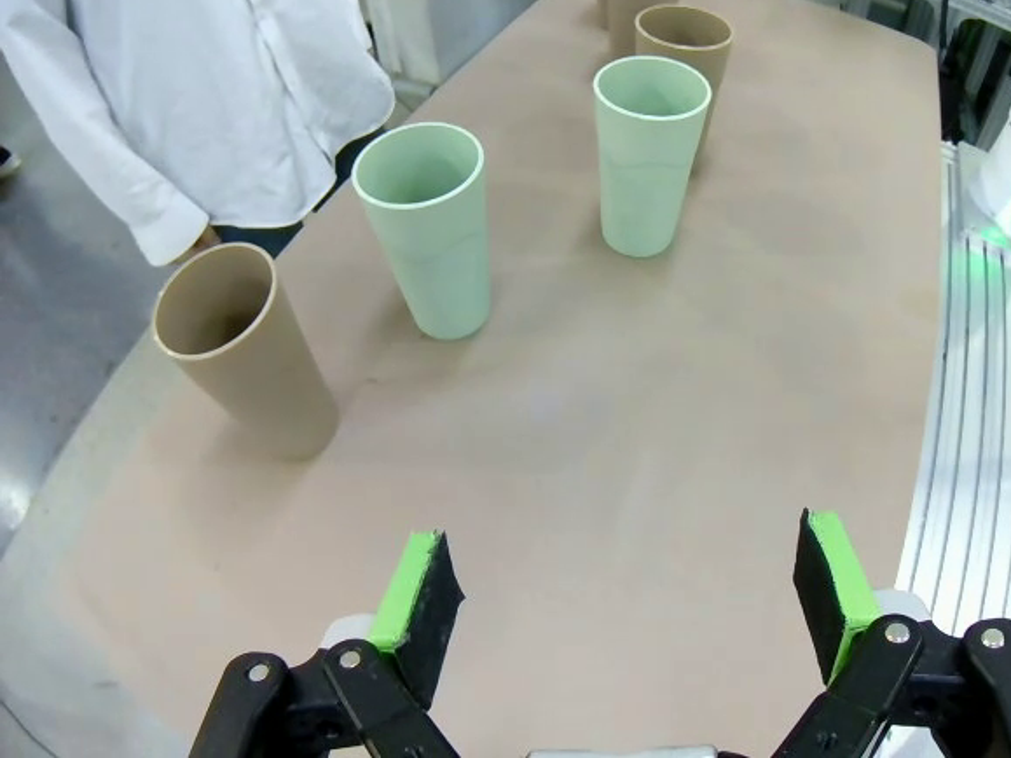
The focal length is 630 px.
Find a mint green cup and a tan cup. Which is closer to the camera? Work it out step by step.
Mint green cup: pixel (421, 173), depth ≈ 44.6 cm
Tan cup: pixel (222, 320), depth ≈ 38.5 cm
Depths: 38.5 < 44.6
Answer: tan cup
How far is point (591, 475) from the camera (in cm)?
44.4
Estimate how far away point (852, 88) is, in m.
0.735
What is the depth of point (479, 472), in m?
0.447
